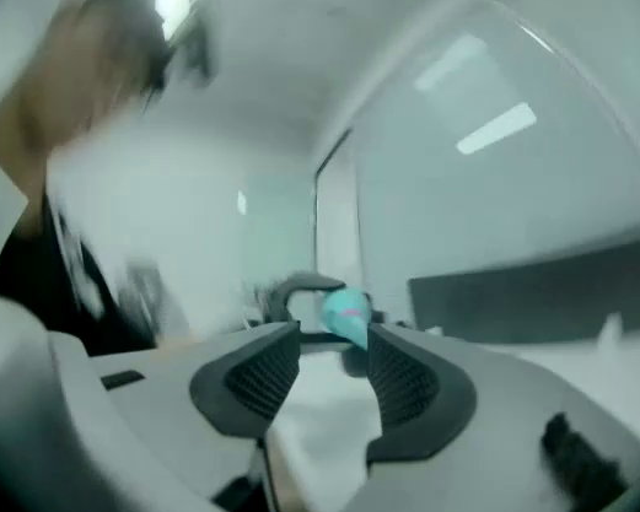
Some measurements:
[request] How far is the spot at (483, 125) to the spot at (396, 383)?
A. 1.175 m
B. 0.796 m
C. 0.540 m
D. 0.366 m
[reply] B
[request] Determine whether the spot at (483, 125) is positioned farther from the camera than the spot at (231, 256).
A. No
B. Yes
[reply] A
[request] distance from the spot at (208, 263) to the spot at (270, 338)?
A. 3.985 m
B. 2.653 m
C. 1.766 m
[reply] C
[request] Quick check: how far is the spot at (231, 256) from the spot at (272, 292)?
A. 3.138 m
B. 6.295 m
C. 1.565 m
D. 12.627 m
[reply] C
[request] Looking at this photo, what's the depth of the spot at (208, 263)?
A. 3.226 m
B. 1.559 m
C. 0.364 m
D. 0.753 m
[reply] B
